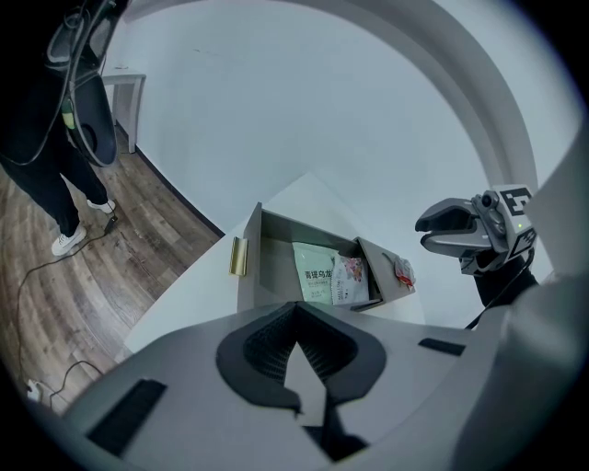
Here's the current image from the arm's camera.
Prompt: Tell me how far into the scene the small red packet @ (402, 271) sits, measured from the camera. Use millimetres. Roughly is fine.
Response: 278 millimetres

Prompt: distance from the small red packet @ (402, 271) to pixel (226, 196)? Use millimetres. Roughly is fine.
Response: 850 millimetres

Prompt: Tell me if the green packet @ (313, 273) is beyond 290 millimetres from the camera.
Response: no

